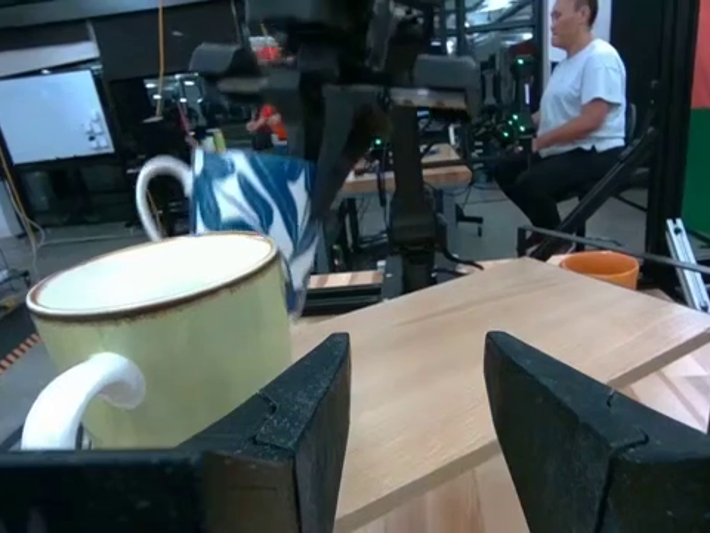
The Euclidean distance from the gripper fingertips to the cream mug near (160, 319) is 9.2 centimeters.
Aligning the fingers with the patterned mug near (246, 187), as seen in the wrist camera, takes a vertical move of 0.7 centimeters up.
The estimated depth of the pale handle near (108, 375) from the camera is 14.8 centimeters.
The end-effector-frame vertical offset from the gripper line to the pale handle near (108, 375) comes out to 2.5 centimeters down.
